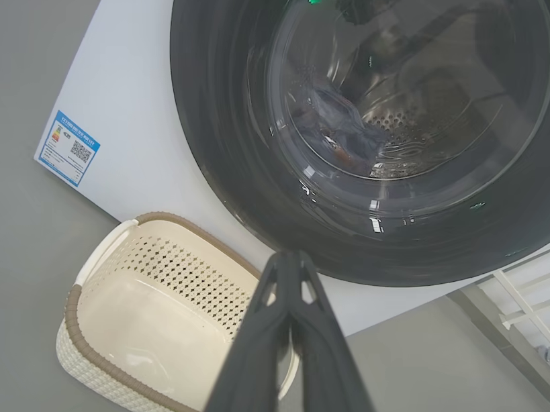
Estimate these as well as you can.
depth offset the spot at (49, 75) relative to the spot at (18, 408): 11.1 inches
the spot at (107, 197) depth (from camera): 20.7 inches
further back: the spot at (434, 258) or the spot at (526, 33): the spot at (434, 258)
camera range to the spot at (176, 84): 14.0 inches
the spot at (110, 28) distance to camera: 14.6 inches
